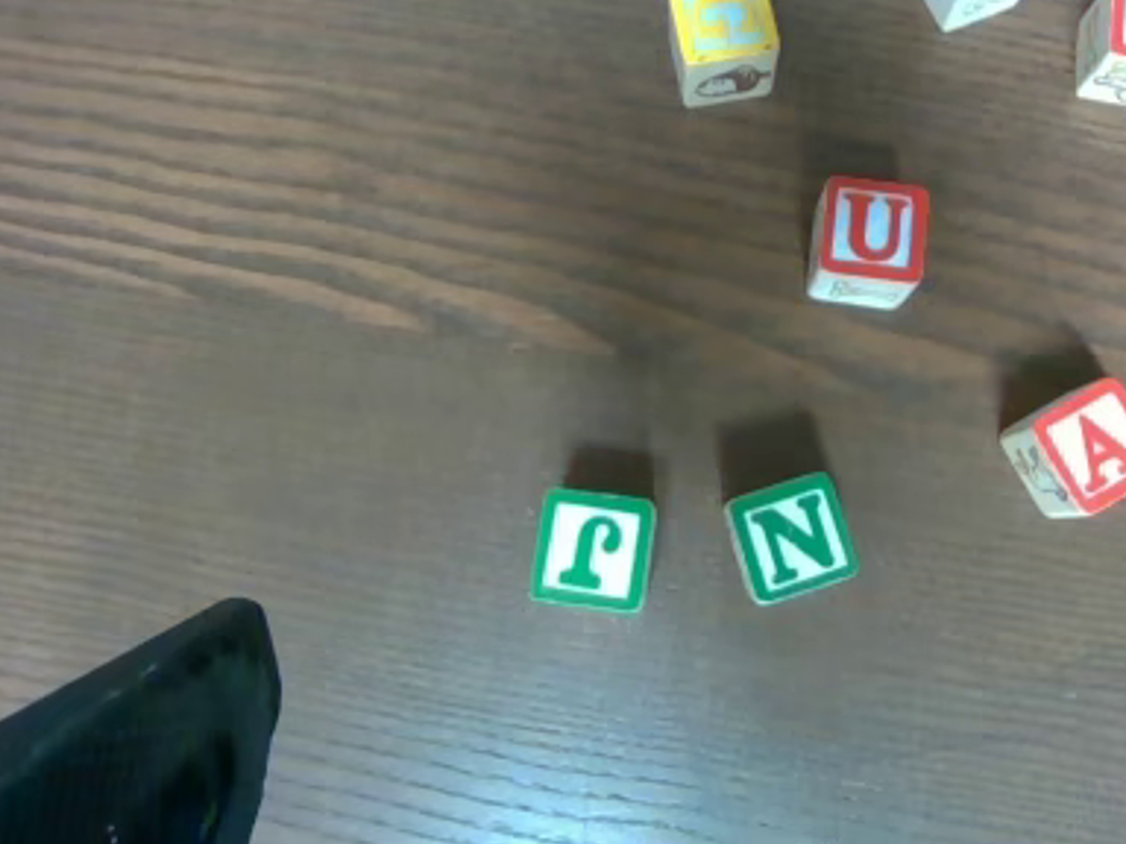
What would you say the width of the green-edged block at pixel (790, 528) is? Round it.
about 3 centimetres
